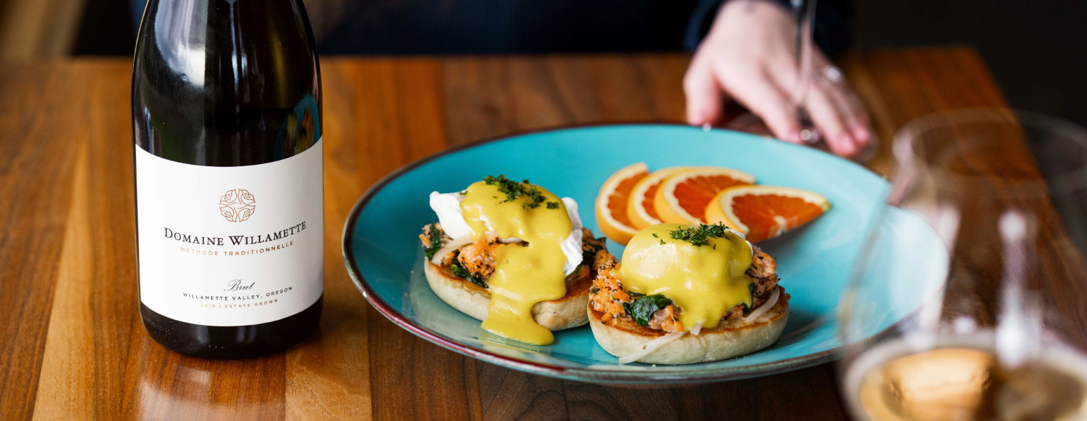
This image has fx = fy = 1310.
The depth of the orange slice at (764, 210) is 71.4 centimetres.
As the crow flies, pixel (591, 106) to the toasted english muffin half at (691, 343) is 41.3 centimetres.
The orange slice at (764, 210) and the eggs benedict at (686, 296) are 16.4 centimetres apart.
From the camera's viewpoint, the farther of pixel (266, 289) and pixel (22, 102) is pixel (22, 102).
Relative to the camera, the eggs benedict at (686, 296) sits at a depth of 56.5 centimetres.
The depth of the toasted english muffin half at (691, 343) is 56.3 centimetres.
